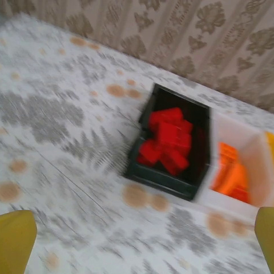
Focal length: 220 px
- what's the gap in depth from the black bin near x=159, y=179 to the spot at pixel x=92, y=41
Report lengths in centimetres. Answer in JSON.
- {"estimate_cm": 23.5}
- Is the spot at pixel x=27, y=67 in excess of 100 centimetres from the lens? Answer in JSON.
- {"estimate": false}
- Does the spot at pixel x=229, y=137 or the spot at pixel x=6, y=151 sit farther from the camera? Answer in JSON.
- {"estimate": "spot at pixel x=229, y=137"}
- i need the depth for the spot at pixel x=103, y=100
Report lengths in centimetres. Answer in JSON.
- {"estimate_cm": 45.4}
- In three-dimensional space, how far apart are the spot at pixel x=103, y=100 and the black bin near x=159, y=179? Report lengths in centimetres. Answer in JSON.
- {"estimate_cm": 21.0}
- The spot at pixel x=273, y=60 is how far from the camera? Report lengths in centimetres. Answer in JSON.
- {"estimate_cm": 55.3}
